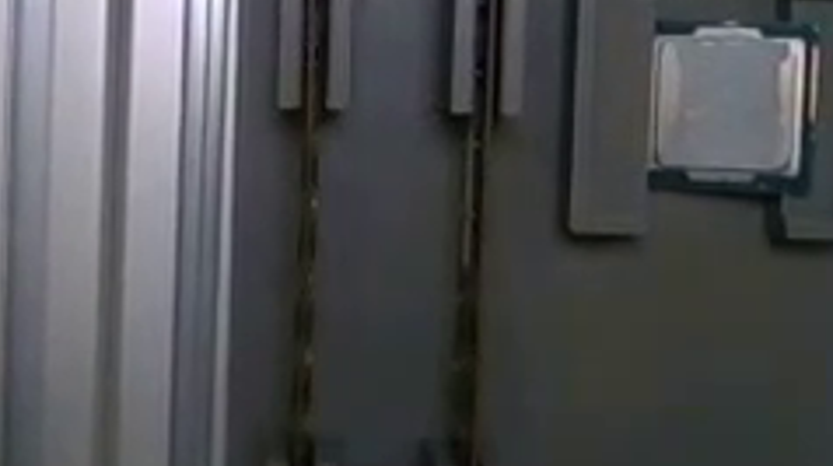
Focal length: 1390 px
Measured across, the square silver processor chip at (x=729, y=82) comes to 0.03 m.
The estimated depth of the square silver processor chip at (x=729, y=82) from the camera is 0.30 m.
